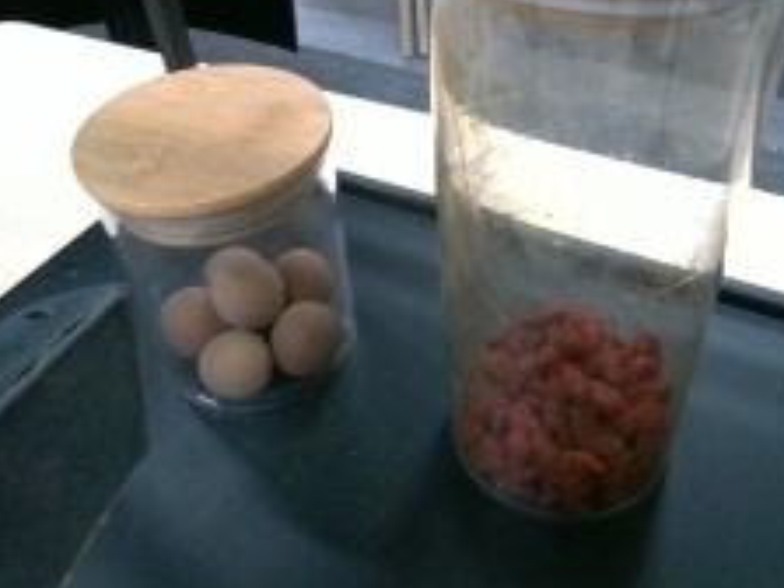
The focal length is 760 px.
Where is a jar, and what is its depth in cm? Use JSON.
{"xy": [197, 152], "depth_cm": 19.1}
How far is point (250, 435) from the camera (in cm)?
23.2
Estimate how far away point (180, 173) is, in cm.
18.5
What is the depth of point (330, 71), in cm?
169.4
